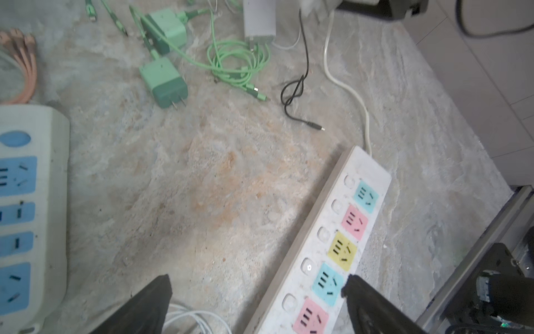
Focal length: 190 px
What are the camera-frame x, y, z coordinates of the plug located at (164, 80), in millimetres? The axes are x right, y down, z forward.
(-118, -113, 234)
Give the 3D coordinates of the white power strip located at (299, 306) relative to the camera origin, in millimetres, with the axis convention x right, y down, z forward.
(46, 135, 208)
